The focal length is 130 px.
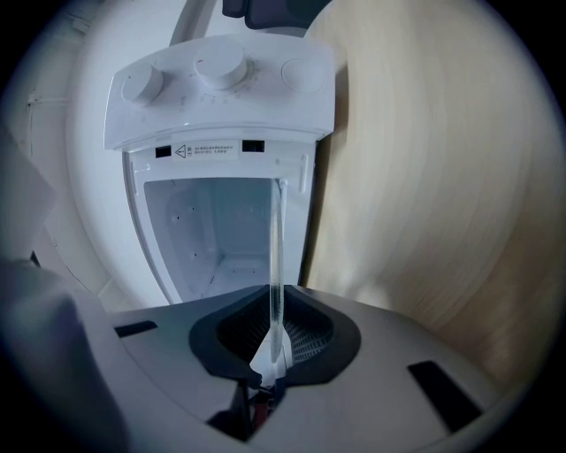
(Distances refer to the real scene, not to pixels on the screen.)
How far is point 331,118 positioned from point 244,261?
44.1 cm

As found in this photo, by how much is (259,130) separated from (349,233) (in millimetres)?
120

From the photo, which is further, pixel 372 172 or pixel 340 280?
pixel 340 280

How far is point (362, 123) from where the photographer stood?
8.2 centimetres

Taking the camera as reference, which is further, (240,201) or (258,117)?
(240,201)

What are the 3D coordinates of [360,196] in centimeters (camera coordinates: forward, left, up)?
(9.6, -6.1, 2.1)

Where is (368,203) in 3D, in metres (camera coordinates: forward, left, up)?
(0.088, -0.063, 0.014)

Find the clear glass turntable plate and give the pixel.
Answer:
(276, 257)

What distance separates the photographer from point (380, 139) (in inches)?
2.72

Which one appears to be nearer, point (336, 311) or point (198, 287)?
point (336, 311)

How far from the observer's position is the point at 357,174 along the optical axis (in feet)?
0.318

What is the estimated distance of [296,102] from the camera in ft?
0.278

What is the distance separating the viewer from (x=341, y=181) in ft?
0.390

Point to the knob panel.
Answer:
(212, 80)

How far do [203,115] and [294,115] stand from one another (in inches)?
2.88

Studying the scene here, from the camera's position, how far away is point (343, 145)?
0.360 ft

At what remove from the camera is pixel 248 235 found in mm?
434

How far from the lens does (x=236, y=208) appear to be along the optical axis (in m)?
0.392
